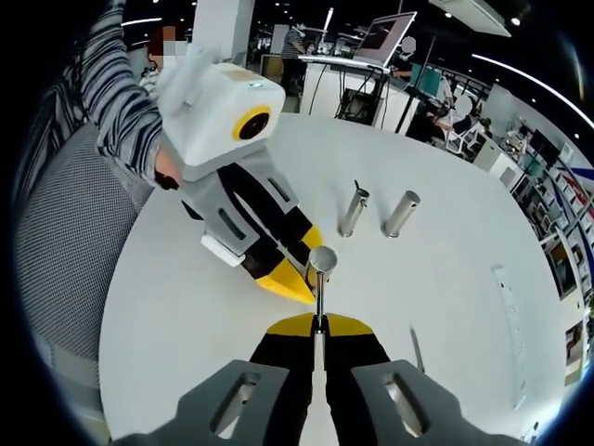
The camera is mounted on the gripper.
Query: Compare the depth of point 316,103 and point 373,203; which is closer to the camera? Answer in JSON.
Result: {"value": "point 373,203"}
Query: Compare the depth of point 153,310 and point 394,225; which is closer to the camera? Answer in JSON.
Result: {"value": "point 153,310"}
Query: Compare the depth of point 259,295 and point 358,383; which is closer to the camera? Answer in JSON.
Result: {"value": "point 358,383"}
